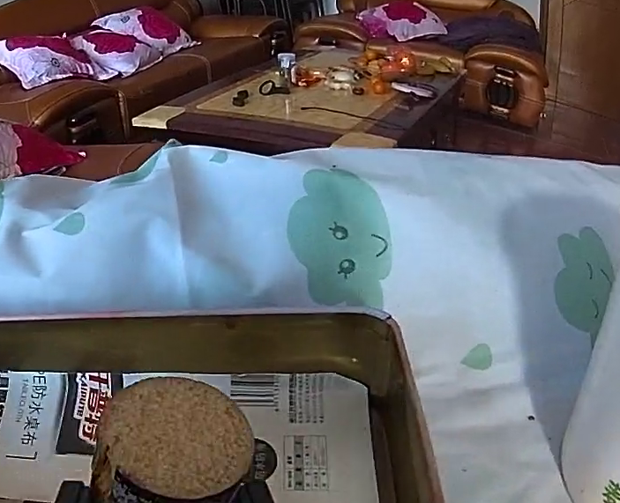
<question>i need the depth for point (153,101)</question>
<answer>approx. 230.2 cm</answer>
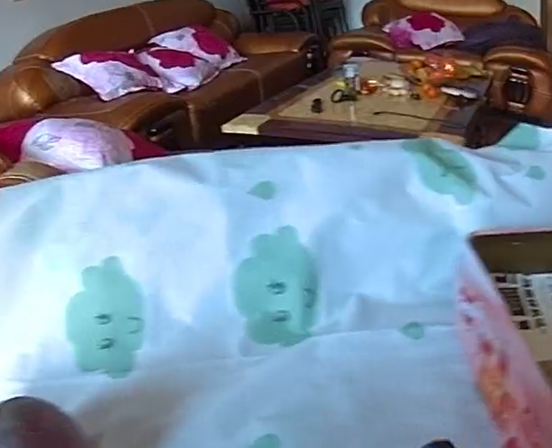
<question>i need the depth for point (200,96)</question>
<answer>approx. 240.6 cm</answer>
